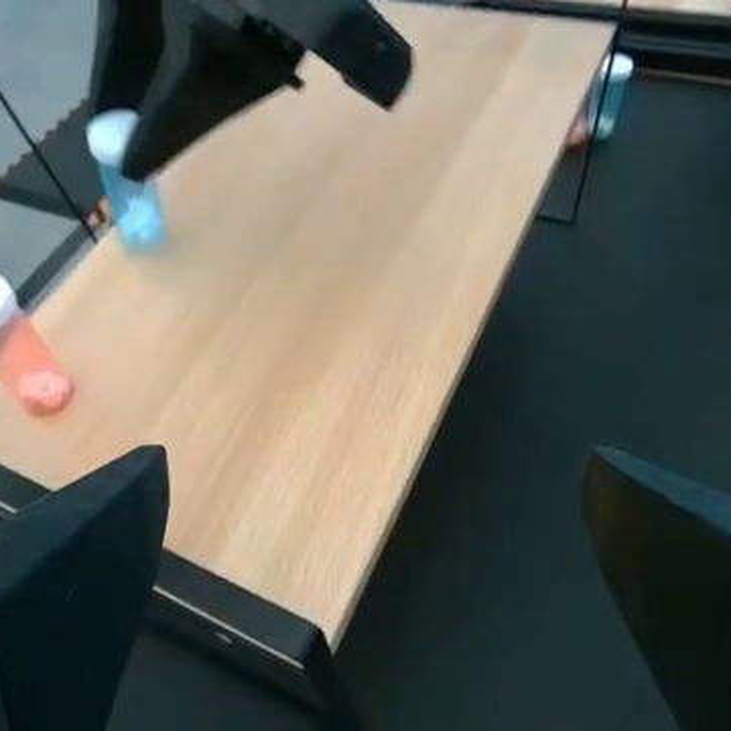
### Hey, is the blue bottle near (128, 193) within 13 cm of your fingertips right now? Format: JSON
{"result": false}

